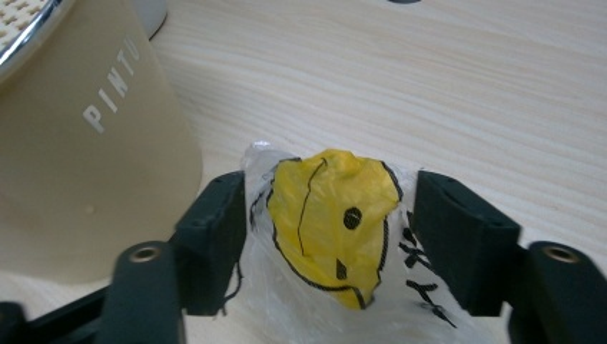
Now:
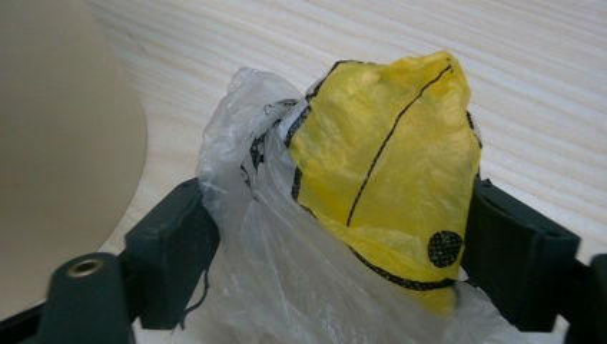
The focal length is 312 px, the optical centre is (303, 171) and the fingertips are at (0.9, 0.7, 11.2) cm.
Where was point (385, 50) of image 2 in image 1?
[359, 103]
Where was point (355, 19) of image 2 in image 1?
[339, 82]
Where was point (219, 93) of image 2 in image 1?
[248, 138]
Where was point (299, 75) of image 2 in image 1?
[300, 122]
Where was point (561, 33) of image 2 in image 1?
[488, 85]
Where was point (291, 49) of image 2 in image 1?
[294, 105]
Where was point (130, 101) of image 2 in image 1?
[193, 143]
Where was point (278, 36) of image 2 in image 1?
[286, 97]
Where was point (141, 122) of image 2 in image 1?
[198, 156]
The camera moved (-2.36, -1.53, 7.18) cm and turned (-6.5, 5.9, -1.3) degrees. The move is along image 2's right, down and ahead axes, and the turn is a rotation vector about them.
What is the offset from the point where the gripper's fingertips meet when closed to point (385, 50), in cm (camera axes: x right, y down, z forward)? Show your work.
Match in image 1: (359, 103)
Lens distortion: small
With the camera's turn undone = (359, 103) rotated by (6.5, -5.9, 1.3) degrees = (329, 67)
Shift in x = 329 - 385 = -56 px
Pixels from centre = 329 - 303 = 26 px
Depth = (focal length * move right - pixels from centre * move ahead) / shift = (312 * (-2.36) - 26 * 7.18) / (-56) = (-736.32 - 186.68) / (-56) = -923 / (-56) = 16.5 cm
Right of the camera = (x - centre x) * depth / focal length = (385 - 303) * 16.5 / 312 = 4.3 cm
Down from the camera = (y - centre y) * depth / focal length = (50 - 171) * 16.5 / 312 = -6.4 cm
Offset = (right, down, depth) - fingertips = (4.3, -6.4, 16.5) - (0.9, 0.7, 11.2) = (3.4, -7.1, 5.3) cm
Between the fingers? no
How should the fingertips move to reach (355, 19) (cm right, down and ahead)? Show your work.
Match in image 1: (339, 82)
Lens distortion: small
With the camera's turn undone = (339, 82) rotated by (6.5, -5.9, 1.3) degrees = (310, 44)
Shift in x = 310 - 355 = -45 px
Pixels from centre = 310 - 303 = 7 px
Depth = (focal length * move right - pixels from centre * move ahead) / shift = (312 * (-2.36) - 7 * 7.18) / (-45) = (-736.32 - 50.26) / (-45) = -786.58 / (-45) = 17.5 cm
Right of the camera = (x - centre x) * depth / focal length = (355 - 303) * 17.5 / 312 = 2.9 cm
Down from the camera = (y - centre y) * depth / focal length = (19 - 171) * 17.5 / 312 = -8.5 cm
Offset = (right, down, depth) - fingertips = (2.9, -8.5, 17.5) - (0.9, 0.7, 11.2) = (2.0, -9.2, 6.3) cm
Between the fingers? no
